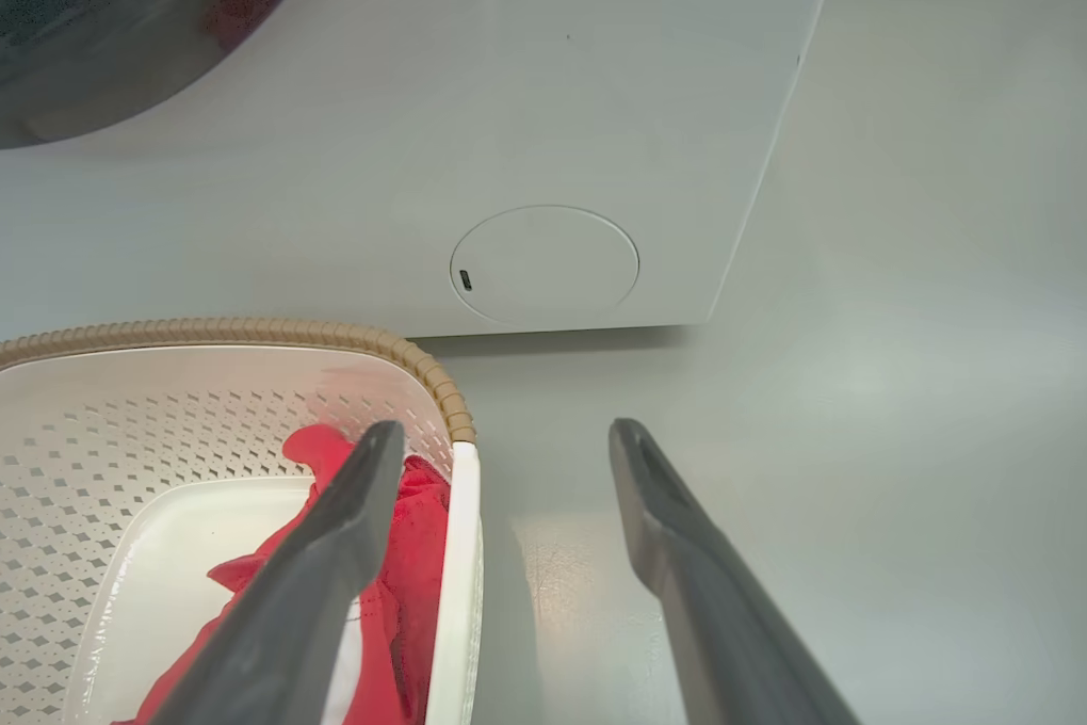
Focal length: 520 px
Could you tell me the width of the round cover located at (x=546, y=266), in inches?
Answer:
about 4.5in
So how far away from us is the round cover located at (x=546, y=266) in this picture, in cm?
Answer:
about 32.2cm
